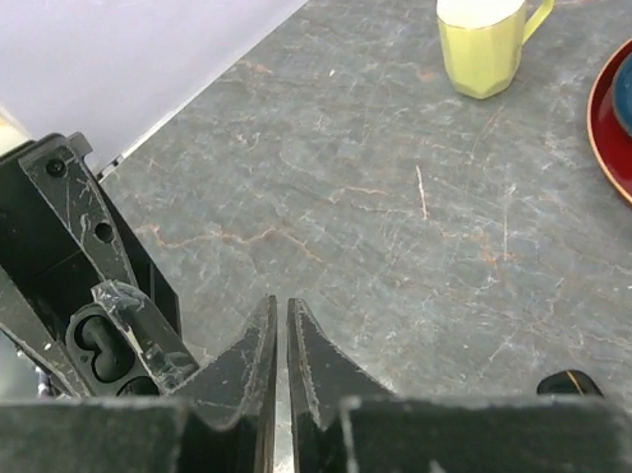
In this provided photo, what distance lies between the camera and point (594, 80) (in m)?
0.543

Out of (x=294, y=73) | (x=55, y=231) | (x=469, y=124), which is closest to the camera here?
(x=55, y=231)

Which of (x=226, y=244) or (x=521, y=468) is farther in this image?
(x=226, y=244)

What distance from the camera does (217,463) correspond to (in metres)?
0.041

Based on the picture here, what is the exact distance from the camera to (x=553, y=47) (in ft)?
1.900

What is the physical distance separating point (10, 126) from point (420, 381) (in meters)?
0.373

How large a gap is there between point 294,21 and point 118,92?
0.285m

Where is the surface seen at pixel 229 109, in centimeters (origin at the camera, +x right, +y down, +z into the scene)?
(-12.2, -18.0, 69.8)

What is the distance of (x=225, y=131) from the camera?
2.219ft

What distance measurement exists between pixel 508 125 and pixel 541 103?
0.043 metres

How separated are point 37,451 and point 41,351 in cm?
18.7

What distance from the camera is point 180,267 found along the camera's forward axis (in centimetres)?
58.8

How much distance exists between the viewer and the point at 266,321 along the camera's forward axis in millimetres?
120

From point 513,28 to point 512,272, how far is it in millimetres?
233

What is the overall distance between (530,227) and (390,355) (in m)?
0.182

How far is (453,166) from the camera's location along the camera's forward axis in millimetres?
544

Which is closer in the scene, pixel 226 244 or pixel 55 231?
pixel 55 231

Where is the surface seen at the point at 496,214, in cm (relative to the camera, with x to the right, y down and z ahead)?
(17.7, -2.1, 50.2)

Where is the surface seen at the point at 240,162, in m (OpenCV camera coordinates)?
(-0.097, -0.095, 0.640)

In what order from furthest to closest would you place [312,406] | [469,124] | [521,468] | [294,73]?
[294,73] > [469,124] > [312,406] > [521,468]

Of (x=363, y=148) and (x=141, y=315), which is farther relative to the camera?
(x=363, y=148)

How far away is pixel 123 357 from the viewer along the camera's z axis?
0.191m

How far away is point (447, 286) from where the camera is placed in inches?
18.98
